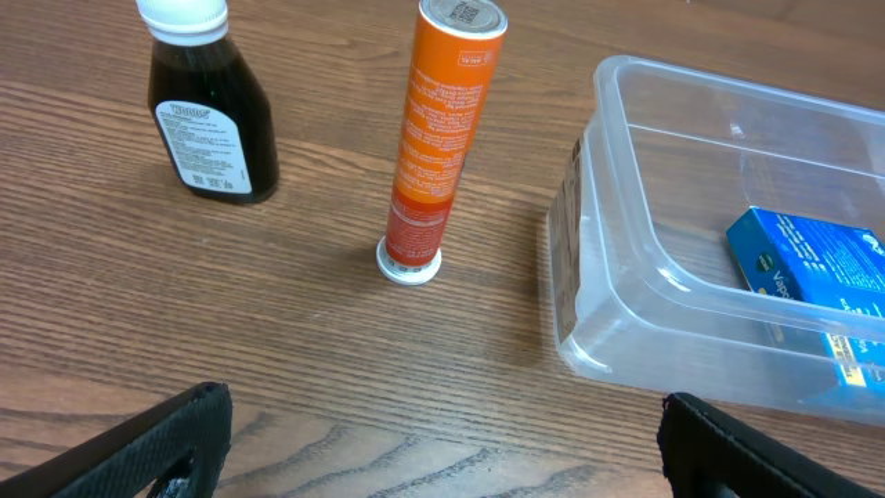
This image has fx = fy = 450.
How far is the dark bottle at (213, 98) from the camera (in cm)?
18.7
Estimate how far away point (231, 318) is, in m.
0.207
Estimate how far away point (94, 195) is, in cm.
23.1
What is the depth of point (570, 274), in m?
0.209
